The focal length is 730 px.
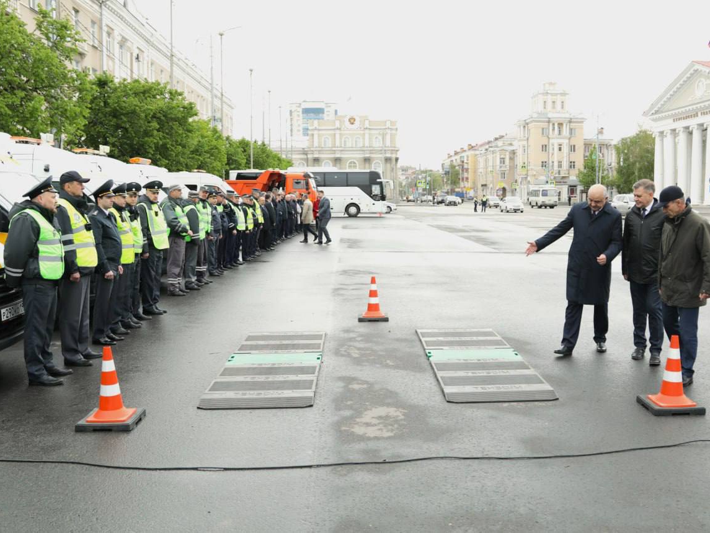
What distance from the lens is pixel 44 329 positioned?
7.31 meters

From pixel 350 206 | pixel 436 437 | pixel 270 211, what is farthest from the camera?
pixel 350 206

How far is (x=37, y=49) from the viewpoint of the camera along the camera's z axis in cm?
1866

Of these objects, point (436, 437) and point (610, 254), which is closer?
point (436, 437)

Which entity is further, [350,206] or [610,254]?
[350,206]

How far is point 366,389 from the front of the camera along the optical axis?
22.6 feet

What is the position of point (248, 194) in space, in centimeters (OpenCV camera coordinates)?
(-309, -208, 2114)

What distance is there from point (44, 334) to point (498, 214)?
55223 millimetres

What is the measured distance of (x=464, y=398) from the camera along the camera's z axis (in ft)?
21.4

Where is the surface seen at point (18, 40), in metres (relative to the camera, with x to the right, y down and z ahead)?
(-8.39, -5.63, 18.29)

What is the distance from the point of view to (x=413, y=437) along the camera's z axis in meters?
5.51

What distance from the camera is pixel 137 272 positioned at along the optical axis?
10.3 meters

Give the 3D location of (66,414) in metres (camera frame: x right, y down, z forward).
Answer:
(-2.46, 1.26, 6.24)

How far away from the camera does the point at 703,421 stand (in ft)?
19.3

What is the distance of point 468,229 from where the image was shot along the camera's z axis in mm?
35925

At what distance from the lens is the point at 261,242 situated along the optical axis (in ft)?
79.0

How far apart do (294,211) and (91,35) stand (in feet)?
70.2

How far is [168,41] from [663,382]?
210 feet

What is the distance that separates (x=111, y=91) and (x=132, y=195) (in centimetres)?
2282

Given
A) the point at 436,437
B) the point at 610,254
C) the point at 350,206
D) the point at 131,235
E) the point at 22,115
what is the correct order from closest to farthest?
1. the point at 436,437
2. the point at 610,254
3. the point at 131,235
4. the point at 22,115
5. the point at 350,206

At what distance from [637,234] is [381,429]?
4190mm

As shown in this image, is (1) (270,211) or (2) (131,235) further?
(1) (270,211)

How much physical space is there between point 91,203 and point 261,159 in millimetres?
68888
